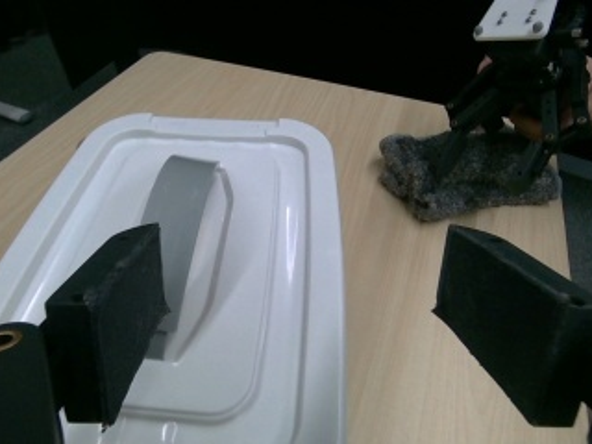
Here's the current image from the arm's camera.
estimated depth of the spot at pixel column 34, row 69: 195 centimetres
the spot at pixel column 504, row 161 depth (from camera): 42 centimetres
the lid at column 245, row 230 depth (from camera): 21 centimetres
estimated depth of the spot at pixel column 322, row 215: 22 centimetres
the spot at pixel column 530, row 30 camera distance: 31 centimetres
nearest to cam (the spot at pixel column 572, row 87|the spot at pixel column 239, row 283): the spot at pixel column 239, row 283
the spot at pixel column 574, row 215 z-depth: 138 centimetres
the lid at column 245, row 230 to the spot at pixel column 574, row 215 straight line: 149 centimetres
